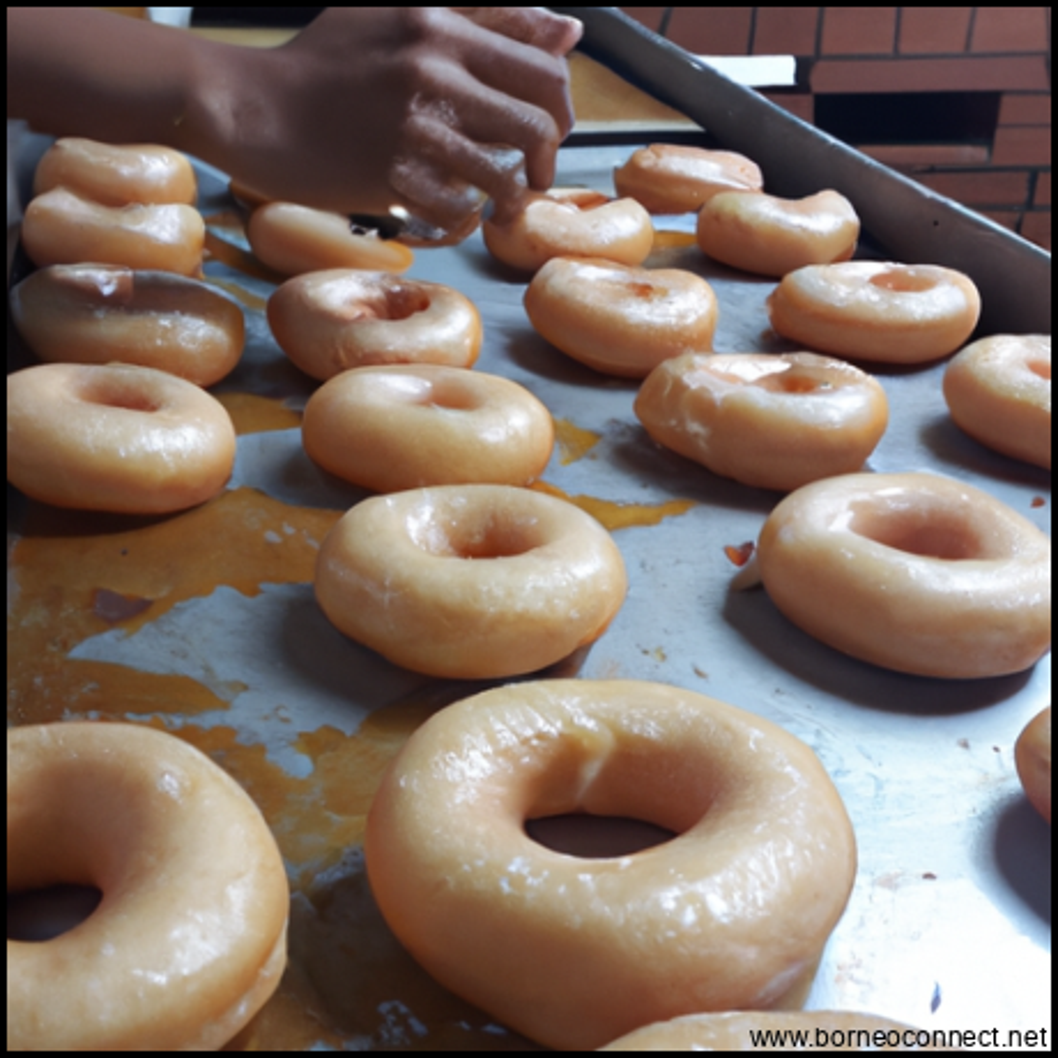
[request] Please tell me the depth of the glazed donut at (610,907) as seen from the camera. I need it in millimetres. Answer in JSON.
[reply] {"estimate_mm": 306}
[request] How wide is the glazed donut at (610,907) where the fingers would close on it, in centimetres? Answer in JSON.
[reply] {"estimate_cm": 8.8}
